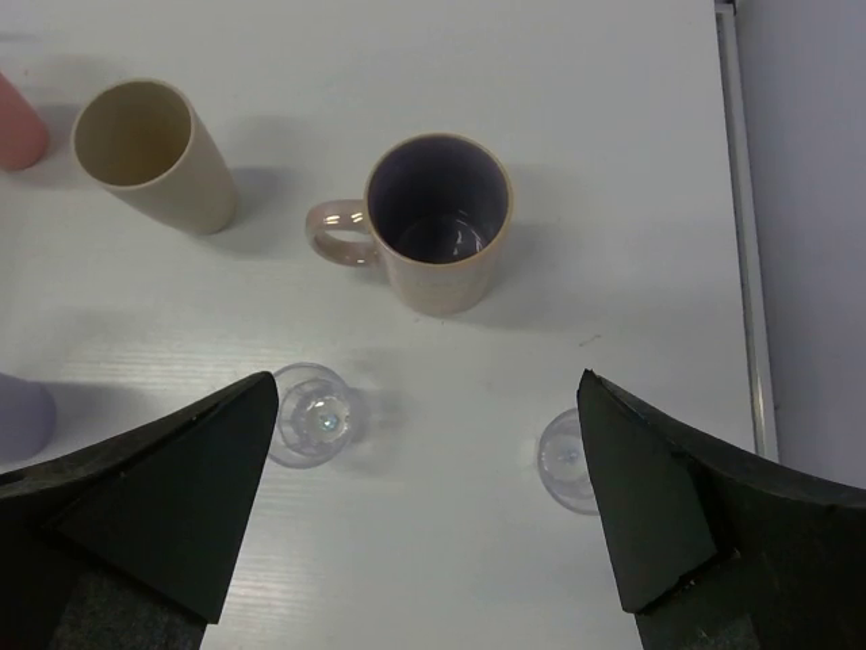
Query: How far sideways must you move the gripper to be aligned with the coral-red plastic cup at pixel (x=22, y=129)?
[A] left: 0.33 metres [B] right: 0.33 metres
Result: A
Query: In which direction and by how much should the end effector translate sideways to align with the mug at pixel (x=142, y=142)?
[A] right: 0.21 metres [B] left: 0.21 metres
Result: B
Query: In this image, how far are the gripper's fingertips from the handle?
[A] 0.21 metres [B] 0.12 metres
Result: A
Query: What's the along-axis gap between the gripper tips and the mug at pixel (x=142, y=142)?
[A] 1.11 metres [B] 0.25 metres [C] 0.53 metres
Result: B
